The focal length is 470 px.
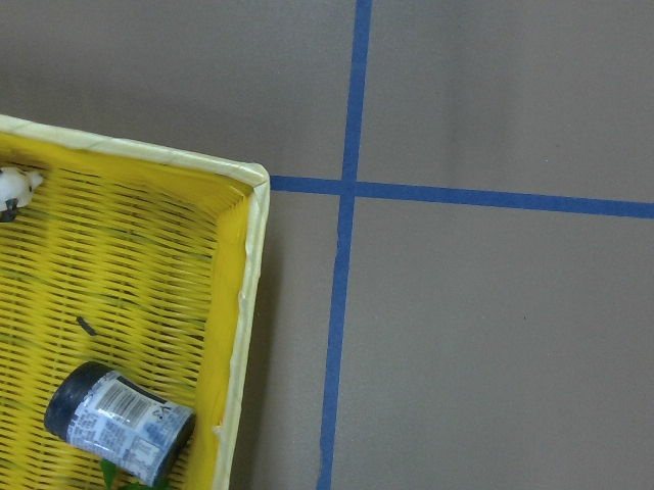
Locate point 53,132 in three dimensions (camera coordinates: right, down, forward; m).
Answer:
(-0.143, -0.058, 0.245)

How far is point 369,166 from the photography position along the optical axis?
31.3 cm

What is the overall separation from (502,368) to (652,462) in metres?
0.122

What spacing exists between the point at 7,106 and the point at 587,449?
458mm

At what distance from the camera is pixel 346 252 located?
0.316 meters

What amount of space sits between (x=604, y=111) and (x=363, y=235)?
176 mm

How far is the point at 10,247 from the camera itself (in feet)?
1.040

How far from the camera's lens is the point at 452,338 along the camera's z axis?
0.318m

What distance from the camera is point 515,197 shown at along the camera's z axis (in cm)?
31.1

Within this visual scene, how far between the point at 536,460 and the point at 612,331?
0.334 ft

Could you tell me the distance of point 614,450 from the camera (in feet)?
1.043

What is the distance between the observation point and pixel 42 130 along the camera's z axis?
0.246 metres

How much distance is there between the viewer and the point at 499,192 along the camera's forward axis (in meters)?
0.311

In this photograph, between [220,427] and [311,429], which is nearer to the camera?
[220,427]

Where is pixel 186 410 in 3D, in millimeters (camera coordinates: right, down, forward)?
(-88, 105, 295)

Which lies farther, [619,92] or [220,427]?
[619,92]

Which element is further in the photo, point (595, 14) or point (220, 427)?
point (595, 14)

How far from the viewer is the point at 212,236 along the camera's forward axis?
304 millimetres

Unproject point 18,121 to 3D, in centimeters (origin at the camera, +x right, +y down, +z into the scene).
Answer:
(-16.2, -6.4, 24.7)

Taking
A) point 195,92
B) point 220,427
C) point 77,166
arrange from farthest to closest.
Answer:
point 195,92 → point 77,166 → point 220,427

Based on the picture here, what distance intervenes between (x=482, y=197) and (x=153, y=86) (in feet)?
0.759

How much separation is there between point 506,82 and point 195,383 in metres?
0.286

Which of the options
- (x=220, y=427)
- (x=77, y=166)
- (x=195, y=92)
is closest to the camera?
(x=220, y=427)
